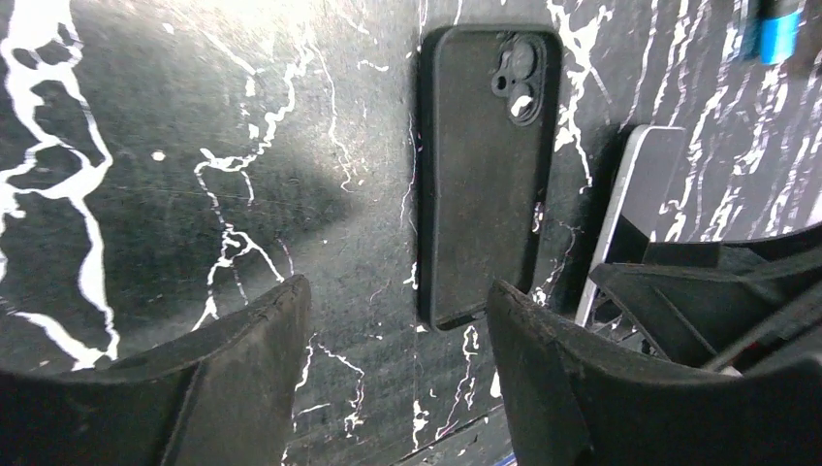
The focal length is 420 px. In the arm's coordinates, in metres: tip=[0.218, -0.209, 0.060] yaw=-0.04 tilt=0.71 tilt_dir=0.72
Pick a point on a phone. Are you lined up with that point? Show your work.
Phone: at (489, 65)
Where the gripper would land if lowered vertically: (343, 242)
Error right in the picture ≈ 0.075 m
Error up in the picture ≈ 0.071 m
Picture right, in the arm's axes = (cos(yaw), sin(yaw)) = (cos(-0.04), sin(-0.04)) = (0.999, -0.040)
Picture up, in the arm's axes = (-sin(yaw), cos(yaw)) = (0.040, 0.999)
Move = error right × picture right + error up × picture up = 0.075 × (0.999, -0.040) + 0.071 × (0.040, 0.999) = (0.078, 0.068) m
Target = tip + move = (0.218, -0.209) + (0.078, 0.068) = (0.296, -0.141) m
Distance to move = √(0.078² + 0.068²) = 0.103 m
Lined up (within 0.02 m)? 0.103 ≥ 0.02, so no
